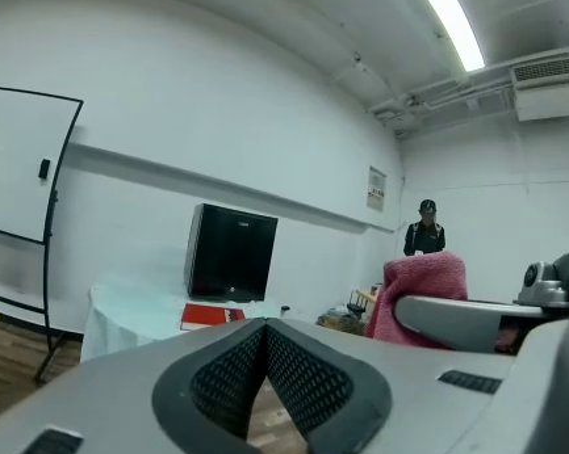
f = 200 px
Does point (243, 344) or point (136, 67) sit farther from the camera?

Point (136, 67).

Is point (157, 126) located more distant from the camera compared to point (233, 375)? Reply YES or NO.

YES.

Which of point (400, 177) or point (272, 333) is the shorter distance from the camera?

Point (272, 333).

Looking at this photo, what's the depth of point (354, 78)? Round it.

72 in.

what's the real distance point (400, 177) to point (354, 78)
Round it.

64 in.

